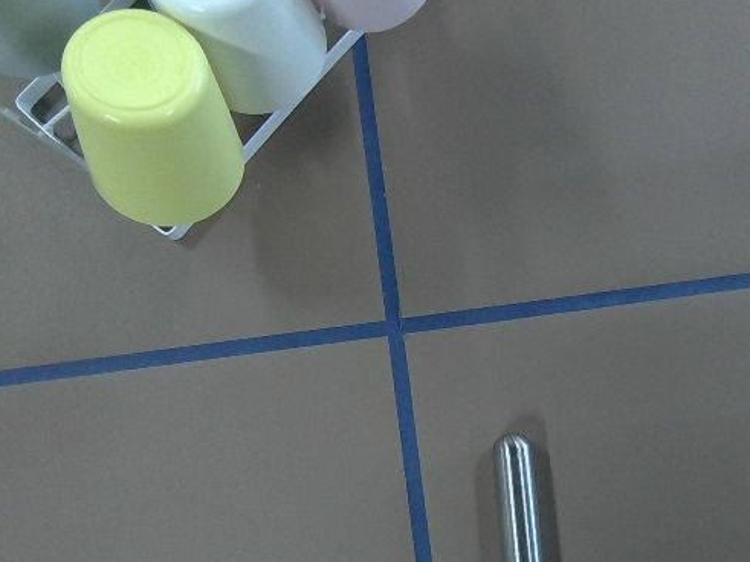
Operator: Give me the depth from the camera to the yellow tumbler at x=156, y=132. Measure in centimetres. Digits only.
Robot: 29.8
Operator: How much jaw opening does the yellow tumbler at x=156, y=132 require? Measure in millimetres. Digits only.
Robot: 63
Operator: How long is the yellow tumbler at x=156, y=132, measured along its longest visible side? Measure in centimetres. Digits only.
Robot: 9.9
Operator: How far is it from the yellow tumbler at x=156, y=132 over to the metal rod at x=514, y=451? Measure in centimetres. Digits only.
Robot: 24.9
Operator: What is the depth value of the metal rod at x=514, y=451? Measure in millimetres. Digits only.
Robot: 418
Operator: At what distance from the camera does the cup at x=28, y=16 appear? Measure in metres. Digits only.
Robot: 0.344
